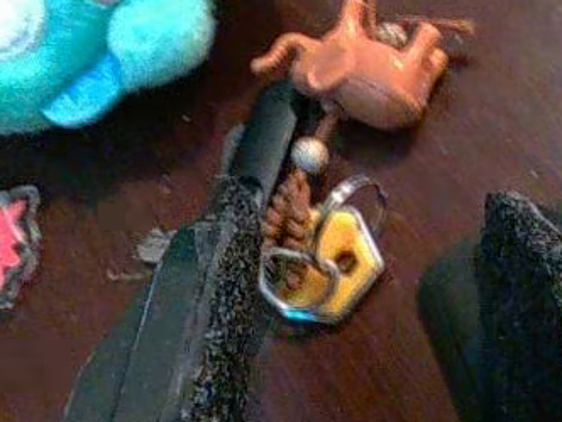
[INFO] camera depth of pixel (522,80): 15 cm.
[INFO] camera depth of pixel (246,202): 11 cm.
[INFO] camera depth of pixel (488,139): 15 cm.
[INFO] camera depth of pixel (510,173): 14 cm.
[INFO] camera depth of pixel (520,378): 9 cm.
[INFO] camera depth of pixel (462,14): 16 cm.
